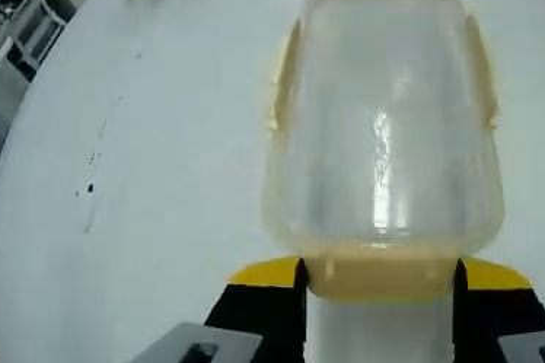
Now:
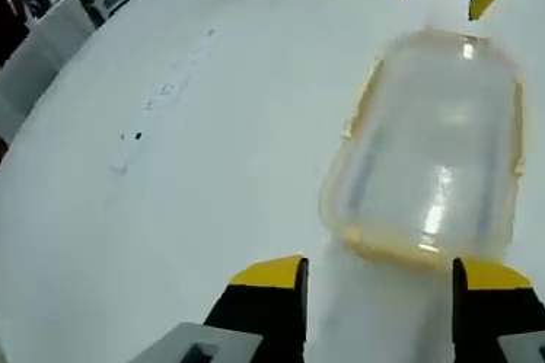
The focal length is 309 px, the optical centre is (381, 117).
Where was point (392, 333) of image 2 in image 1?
[395, 320]
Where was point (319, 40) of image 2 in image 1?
[245, 35]
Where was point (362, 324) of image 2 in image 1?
[362, 319]
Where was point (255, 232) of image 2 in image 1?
[229, 253]
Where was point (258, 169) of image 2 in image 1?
[214, 186]
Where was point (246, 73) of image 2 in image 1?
[179, 88]
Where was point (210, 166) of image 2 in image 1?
[167, 196]
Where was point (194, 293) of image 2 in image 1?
hidden
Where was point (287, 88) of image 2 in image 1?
[222, 93]
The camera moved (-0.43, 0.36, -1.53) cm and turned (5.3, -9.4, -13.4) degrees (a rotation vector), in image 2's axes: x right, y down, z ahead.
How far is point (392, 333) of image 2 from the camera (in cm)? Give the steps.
Same point in image 1: (395, 320)
Lens distortion: too large to triangulate
Depth ≈ 17.1 cm
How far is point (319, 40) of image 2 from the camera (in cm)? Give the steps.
Same point in image 1: (245, 35)
Lens distortion: too large to triangulate
Depth ≈ 37.9 cm
